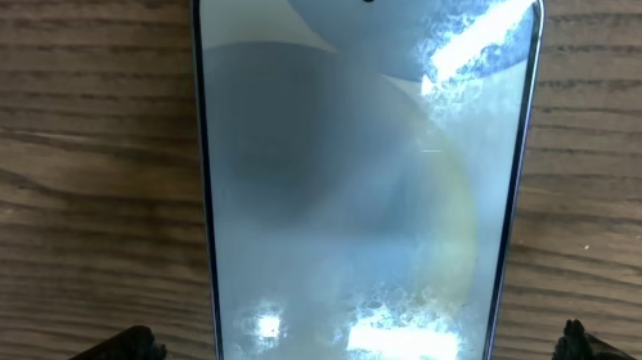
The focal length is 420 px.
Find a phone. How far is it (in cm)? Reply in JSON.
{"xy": [366, 66], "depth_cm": 9.0}
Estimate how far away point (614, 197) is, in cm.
11.2
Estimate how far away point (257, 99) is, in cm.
9.2
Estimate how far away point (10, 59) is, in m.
0.098
